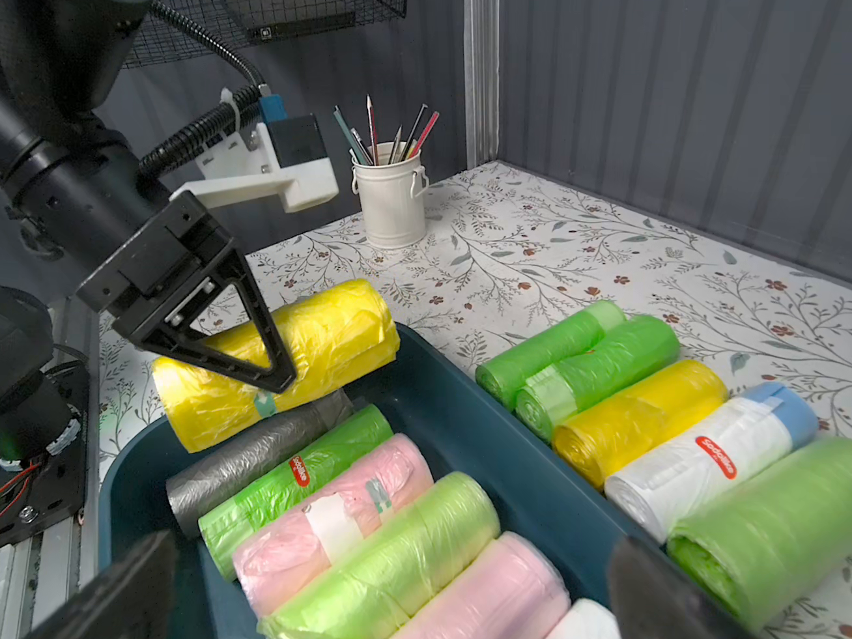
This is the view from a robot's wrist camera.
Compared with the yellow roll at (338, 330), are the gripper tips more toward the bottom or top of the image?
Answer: bottom
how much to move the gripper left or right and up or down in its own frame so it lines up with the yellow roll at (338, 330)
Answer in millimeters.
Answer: left by 35 millimeters; down by 35 millimeters
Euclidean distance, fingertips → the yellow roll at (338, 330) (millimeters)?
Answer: 169 millimeters
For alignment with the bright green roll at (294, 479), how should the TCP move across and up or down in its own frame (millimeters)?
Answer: left by 72 millimeters; down by 146 millimeters
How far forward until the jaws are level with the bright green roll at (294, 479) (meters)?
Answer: 0.16 meters
